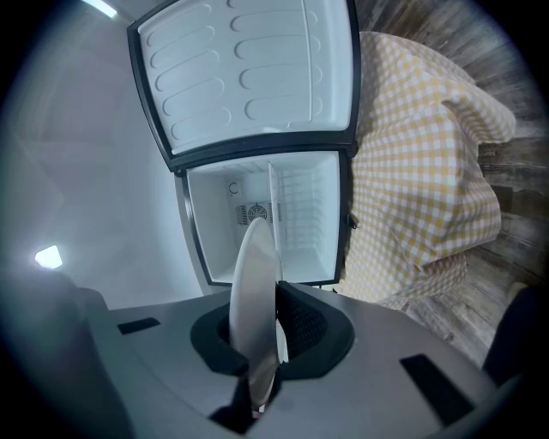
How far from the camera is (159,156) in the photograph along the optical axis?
4.100 feet

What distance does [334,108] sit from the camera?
191 mm

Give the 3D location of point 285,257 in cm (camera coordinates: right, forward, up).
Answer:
(4.7, 52.4, -15.8)

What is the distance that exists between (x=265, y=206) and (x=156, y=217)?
5.953ft

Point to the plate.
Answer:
(251, 283)

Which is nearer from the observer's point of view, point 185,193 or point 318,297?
point 318,297

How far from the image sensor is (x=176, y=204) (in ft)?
4.363

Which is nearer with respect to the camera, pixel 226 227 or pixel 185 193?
pixel 185 193

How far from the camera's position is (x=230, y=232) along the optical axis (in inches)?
22.33

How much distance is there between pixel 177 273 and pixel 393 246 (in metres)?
2.280

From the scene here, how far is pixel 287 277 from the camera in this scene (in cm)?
40.5

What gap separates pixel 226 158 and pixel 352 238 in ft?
1.298

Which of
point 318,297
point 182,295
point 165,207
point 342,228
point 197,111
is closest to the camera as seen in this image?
point 318,297

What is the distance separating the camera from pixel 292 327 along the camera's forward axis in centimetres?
8.0

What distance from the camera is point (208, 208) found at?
419 mm

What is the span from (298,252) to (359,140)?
0.459 metres

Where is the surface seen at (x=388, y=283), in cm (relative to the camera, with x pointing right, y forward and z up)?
(22.1, 18.9, -12.4)

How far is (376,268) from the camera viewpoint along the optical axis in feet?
0.755
